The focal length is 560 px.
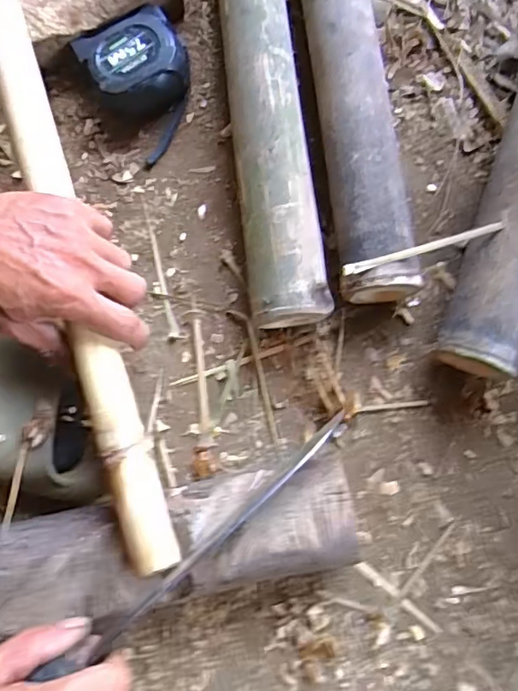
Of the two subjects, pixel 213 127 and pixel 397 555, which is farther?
pixel 213 127

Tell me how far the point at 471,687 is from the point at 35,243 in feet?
1.375

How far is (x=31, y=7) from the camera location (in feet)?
1.505

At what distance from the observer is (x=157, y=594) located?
385 mm

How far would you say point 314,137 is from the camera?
0.470 metres

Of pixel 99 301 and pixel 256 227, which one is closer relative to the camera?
pixel 99 301

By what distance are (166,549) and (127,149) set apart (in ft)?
1.067

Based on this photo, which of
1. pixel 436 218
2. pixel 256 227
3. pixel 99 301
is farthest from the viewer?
pixel 436 218

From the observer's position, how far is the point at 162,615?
1.417 feet

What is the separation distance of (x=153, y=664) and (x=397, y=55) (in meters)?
0.529

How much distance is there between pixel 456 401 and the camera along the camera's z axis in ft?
1.428

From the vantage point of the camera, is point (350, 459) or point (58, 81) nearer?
point (350, 459)

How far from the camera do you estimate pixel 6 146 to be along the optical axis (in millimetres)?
488

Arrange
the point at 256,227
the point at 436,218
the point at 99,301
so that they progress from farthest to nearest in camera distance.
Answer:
the point at 436,218 → the point at 256,227 → the point at 99,301

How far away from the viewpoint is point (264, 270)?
1.319ft

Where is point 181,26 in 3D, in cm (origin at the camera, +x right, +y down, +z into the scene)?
(-7.1, -29.3, 49.5)

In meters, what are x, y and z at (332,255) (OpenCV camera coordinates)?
(0.062, -0.076, 0.464)

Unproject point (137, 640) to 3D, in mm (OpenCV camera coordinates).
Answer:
(-86, 209, 430)

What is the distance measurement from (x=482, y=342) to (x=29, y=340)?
30.5 cm

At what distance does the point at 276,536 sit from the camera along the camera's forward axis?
0.374 m

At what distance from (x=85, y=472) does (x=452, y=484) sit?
27.0 centimetres

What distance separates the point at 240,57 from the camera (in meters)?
0.423

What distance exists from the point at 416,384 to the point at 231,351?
5.84 inches
